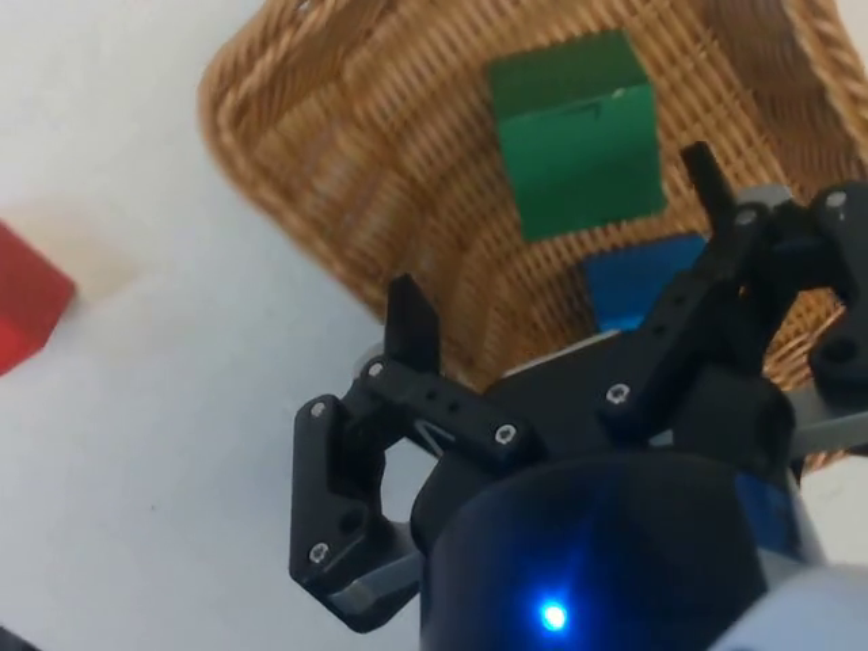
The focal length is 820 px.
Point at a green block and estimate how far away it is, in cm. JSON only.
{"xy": [574, 102], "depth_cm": 27.0}
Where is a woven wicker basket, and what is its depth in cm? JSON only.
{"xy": [347, 121], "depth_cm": 33.4}
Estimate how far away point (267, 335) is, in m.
0.409
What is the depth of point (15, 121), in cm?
33.7
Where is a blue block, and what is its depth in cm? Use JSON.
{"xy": [628, 278], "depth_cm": 33.9}
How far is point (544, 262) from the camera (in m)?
0.366
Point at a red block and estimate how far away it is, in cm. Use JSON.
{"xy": [37, 290], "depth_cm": 36.3}
